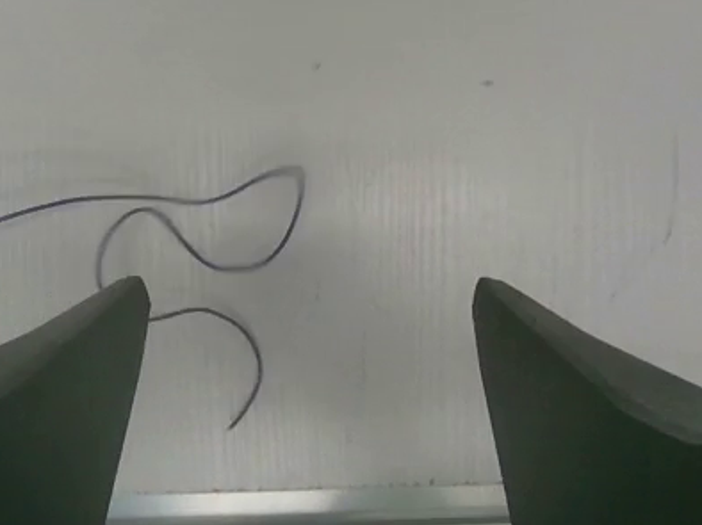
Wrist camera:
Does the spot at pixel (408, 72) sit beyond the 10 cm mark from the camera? yes
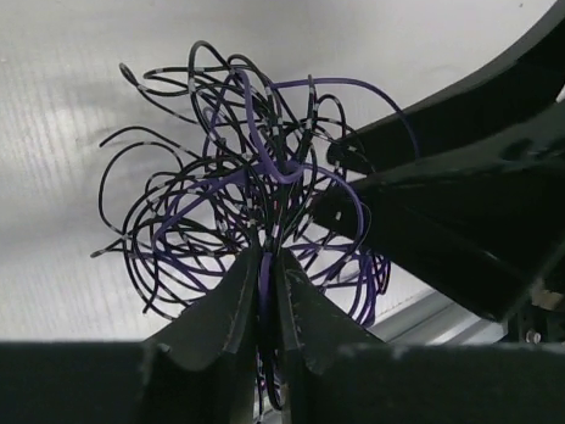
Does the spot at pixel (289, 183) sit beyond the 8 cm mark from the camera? yes
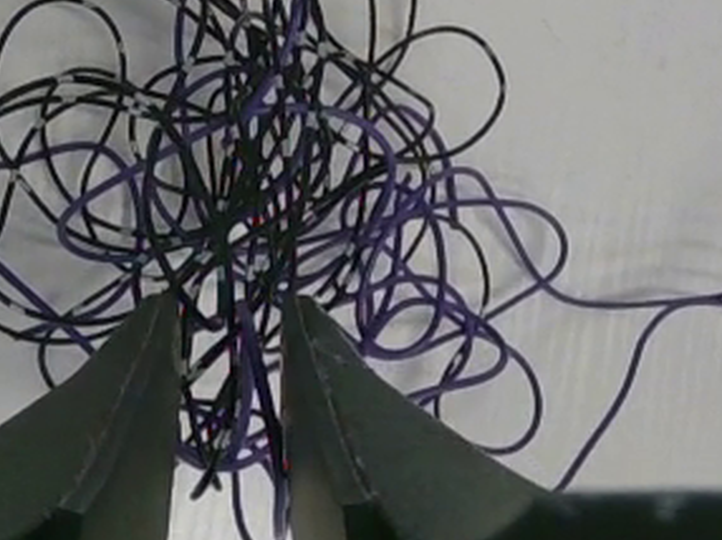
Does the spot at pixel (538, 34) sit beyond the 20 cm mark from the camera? yes
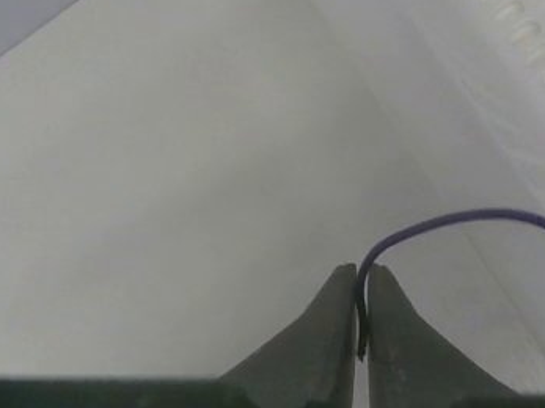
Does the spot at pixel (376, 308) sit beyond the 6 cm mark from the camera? yes
